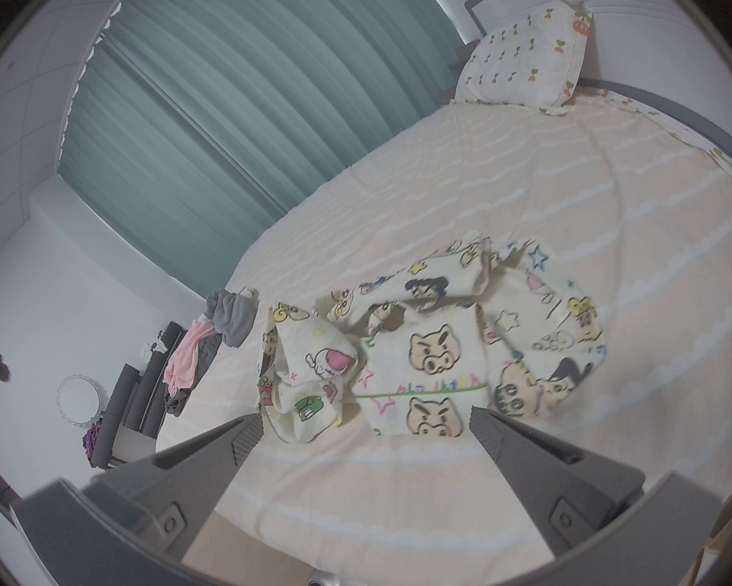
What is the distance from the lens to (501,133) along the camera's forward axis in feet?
1.373

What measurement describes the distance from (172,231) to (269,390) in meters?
2.323

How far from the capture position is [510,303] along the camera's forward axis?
199 mm

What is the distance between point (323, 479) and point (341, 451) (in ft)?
0.135

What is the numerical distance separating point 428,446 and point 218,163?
1.952 metres

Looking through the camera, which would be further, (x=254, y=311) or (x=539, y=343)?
(x=254, y=311)

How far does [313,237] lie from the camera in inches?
27.75

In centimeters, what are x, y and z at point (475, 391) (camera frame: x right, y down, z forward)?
(8.4, 7.4, 14.9)

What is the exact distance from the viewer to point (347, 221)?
0.595 meters

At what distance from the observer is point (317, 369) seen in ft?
0.674

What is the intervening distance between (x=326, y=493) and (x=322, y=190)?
1249 millimetres

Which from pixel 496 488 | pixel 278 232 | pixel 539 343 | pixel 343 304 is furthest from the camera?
pixel 278 232

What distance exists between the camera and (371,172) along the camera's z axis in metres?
0.799

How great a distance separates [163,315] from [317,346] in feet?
8.775

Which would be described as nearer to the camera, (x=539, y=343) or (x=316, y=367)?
(x=539, y=343)

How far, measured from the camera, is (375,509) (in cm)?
15.0

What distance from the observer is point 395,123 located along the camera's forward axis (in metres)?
1.222

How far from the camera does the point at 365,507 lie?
0.512 feet

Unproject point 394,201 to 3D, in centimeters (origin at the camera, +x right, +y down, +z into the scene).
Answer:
(6.8, -21.6, 50.2)

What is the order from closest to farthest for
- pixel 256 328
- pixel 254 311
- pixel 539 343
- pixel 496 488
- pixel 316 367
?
pixel 496 488 → pixel 539 343 → pixel 316 367 → pixel 256 328 → pixel 254 311

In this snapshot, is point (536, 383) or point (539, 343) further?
point (539, 343)

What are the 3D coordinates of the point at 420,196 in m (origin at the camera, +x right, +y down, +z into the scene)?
(0.116, -0.204, 0.443)

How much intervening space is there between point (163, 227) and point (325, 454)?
2.488 meters
